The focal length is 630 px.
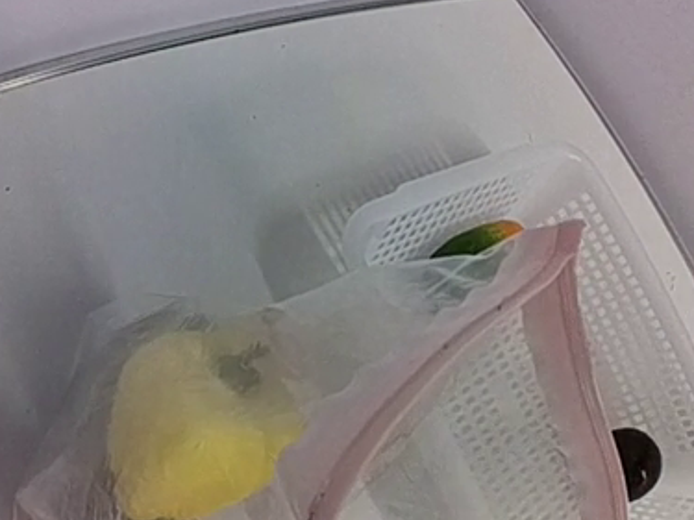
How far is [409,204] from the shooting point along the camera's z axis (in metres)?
0.438

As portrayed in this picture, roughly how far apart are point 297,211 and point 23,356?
241mm

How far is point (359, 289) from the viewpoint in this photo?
46.8 cm

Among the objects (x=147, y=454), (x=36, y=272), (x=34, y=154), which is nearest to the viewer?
(x=147, y=454)

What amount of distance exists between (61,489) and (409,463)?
0.249 m

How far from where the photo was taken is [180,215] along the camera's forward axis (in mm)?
468

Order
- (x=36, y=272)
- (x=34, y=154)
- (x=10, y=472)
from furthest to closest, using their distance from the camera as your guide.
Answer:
(x=34, y=154) → (x=36, y=272) → (x=10, y=472)

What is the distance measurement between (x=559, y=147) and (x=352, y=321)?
22.9cm

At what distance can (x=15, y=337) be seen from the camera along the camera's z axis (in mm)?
387

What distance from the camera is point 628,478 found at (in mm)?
465

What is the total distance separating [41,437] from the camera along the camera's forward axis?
370 millimetres

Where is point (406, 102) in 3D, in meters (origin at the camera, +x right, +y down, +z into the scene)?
(0.059, -0.153, 0.601)

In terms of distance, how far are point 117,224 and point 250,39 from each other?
228 millimetres

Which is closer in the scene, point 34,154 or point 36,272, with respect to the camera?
point 36,272

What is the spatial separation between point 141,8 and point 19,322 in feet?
0.944

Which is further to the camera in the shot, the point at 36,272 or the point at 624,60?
the point at 624,60

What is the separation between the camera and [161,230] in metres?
0.458

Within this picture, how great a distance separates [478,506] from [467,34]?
50.2cm

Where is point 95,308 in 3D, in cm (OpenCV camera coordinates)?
(-17.6, 3.5, 41.7)

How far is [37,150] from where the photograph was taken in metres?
0.442

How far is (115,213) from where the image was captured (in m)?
0.449

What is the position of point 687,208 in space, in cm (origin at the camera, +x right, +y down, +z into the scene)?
(41.6, -6.0, 69.2)

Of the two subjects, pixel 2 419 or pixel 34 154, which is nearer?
pixel 2 419
